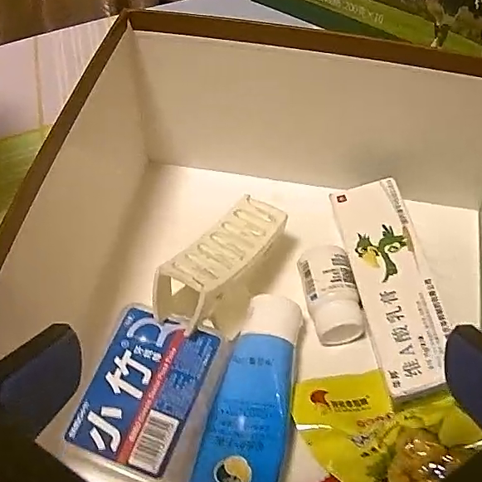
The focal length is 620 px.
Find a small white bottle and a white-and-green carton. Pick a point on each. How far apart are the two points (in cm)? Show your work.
Small white bottle: at (331, 291), depth: about 31.2 cm
White-and-green carton: at (391, 279), depth: about 30.9 cm
Gap across the image: about 3.2 cm
Depth gap = 31.2 - 30.9 = 0.3 cm
Distance = sqrt(gap across the image^2 + depth gap^2) = sqrt(3.2^2 + 0.3^2) = 3.2 cm
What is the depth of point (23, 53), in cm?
47.2
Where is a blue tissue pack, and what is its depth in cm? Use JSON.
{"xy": [138, 395], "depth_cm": 26.3}
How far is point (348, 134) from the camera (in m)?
0.350
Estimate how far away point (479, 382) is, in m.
0.116
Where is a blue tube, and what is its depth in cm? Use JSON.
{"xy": [250, 403], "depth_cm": 27.6}
